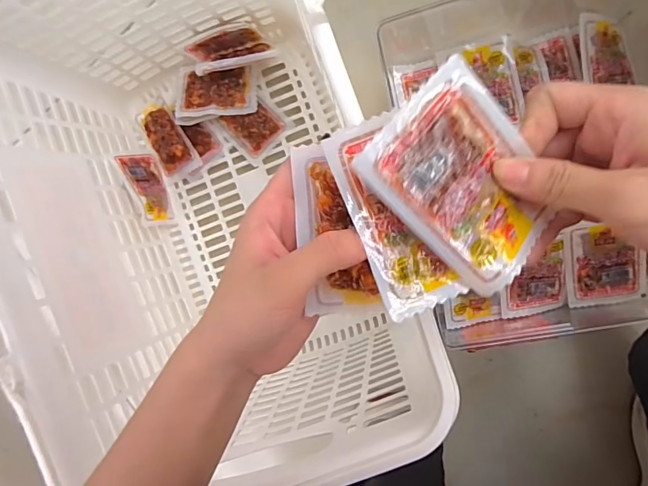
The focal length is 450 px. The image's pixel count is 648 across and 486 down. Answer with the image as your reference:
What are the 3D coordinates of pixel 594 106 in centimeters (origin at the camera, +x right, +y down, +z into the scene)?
(11.8, -6.0, 19.0)

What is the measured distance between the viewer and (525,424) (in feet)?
1.622

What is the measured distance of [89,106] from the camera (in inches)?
19.03

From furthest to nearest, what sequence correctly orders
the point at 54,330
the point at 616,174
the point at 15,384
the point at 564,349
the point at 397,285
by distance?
the point at 564,349 > the point at 54,330 > the point at 15,384 > the point at 397,285 > the point at 616,174

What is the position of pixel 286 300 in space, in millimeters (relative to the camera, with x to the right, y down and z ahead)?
(-17, 26, 205)

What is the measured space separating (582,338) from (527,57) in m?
0.297

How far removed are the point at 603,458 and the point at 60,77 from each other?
0.693 m

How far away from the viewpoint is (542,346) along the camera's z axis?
1.593ft

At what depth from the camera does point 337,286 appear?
23.6 centimetres

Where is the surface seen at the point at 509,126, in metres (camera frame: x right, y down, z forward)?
(0.085, -0.054, 0.201)

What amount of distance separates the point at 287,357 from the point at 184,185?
34.6 centimetres

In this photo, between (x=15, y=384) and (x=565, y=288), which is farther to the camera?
(x=565, y=288)

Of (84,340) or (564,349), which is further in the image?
(564,349)

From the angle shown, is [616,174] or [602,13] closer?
[616,174]

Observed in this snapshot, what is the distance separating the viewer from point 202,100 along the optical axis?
48.7 cm

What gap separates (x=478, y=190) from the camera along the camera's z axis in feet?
0.680

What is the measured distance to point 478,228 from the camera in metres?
0.208

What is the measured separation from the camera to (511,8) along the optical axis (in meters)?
0.424

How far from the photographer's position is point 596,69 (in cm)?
40.1

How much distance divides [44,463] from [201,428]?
0.186 m

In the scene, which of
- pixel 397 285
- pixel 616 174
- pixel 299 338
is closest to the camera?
pixel 616 174

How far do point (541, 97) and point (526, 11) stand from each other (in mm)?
287

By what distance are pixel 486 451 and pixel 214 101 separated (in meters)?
0.494
